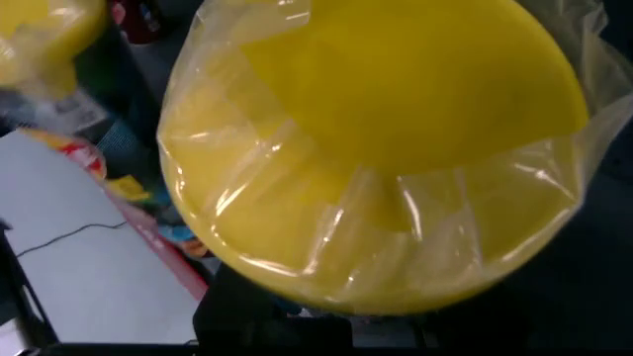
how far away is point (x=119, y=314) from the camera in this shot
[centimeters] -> The camera is 119.5 centimeters from point (x=119, y=314).
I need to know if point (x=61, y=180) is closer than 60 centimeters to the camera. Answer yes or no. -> No.
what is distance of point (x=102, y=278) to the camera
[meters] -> It's 1.278 meters away.
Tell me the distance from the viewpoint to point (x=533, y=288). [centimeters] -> 23.3 centimeters from the camera.
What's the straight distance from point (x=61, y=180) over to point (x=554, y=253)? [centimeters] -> Just about 191.6 centimeters.
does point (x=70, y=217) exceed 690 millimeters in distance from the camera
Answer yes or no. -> Yes.
